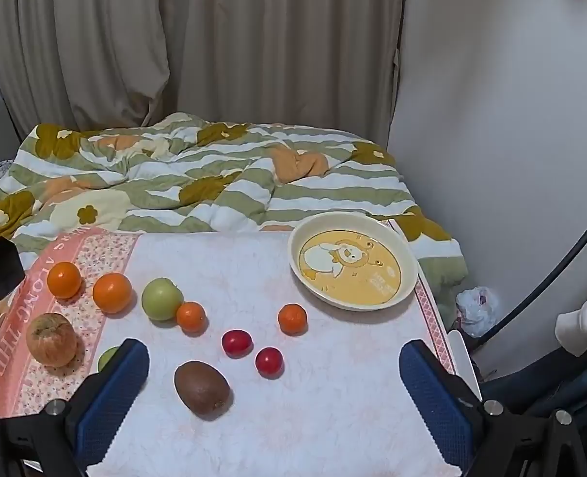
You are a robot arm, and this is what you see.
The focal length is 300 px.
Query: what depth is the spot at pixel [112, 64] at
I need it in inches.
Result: 40.9 inches
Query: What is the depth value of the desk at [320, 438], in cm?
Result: 26.0 centimetres
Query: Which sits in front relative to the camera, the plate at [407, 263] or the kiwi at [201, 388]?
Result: The kiwi
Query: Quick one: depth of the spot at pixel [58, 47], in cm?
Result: 85.9 centimetres
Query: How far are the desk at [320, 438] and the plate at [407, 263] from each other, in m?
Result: 0.288 metres
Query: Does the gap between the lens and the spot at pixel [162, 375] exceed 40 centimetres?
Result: No
